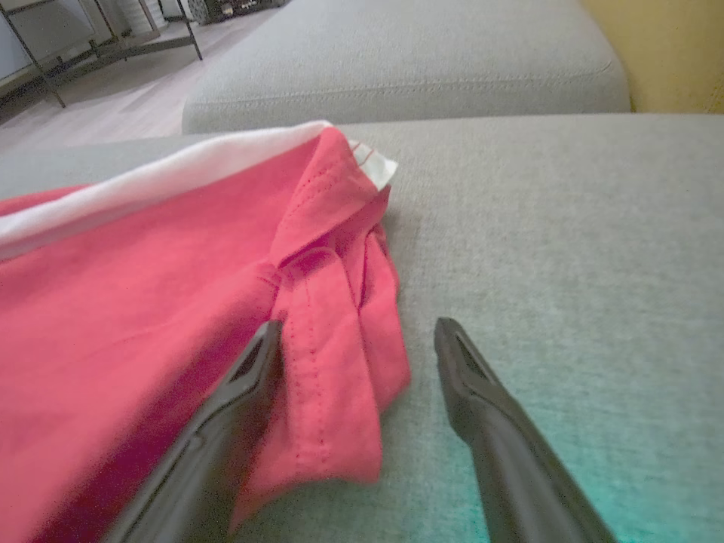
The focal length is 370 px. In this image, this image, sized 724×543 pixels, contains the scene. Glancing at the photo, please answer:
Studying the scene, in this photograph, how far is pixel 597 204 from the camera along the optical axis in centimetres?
15.8

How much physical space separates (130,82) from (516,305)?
7.844 feet

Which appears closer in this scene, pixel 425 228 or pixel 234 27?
pixel 425 228

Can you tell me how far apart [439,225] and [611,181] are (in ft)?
0.27

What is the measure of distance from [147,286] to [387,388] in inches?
3.65

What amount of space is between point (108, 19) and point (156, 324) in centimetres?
304.9

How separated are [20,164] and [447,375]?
0.42 meters

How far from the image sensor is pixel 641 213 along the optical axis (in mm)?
150

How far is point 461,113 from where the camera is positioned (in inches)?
16.48

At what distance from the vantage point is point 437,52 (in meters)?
0.43

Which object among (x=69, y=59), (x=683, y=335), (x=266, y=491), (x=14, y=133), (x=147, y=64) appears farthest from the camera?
(x=69, y=59)

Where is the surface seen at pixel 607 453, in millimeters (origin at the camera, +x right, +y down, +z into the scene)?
(61, 45, 88)

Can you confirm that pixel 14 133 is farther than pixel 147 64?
No

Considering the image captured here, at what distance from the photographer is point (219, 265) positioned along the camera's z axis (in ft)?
0.44

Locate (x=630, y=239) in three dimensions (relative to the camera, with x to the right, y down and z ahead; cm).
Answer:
(9.9, -1.2, 13.9)

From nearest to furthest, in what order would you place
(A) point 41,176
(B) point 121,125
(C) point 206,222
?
(C) point 206,222 → (A) point 41,176 → (B) point 121,125

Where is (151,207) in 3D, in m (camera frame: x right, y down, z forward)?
(-0.084, -0.025, 0.148)

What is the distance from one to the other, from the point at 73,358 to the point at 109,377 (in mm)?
22

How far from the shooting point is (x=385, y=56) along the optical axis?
444 millimetres

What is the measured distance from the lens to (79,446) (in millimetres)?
81

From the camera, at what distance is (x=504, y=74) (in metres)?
0.41

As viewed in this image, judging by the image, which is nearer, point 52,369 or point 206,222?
point 52,369

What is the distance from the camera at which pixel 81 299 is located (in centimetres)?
13.1
